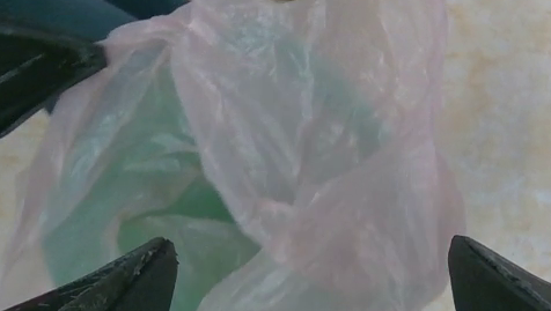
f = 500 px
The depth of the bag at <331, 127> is 0.234 m.
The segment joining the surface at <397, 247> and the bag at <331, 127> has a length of 0.063 m.
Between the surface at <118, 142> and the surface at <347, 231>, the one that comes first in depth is the surface at <347, 231>.
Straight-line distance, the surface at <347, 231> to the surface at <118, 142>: 0.152 m.
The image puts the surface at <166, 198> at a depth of 0.329 m.
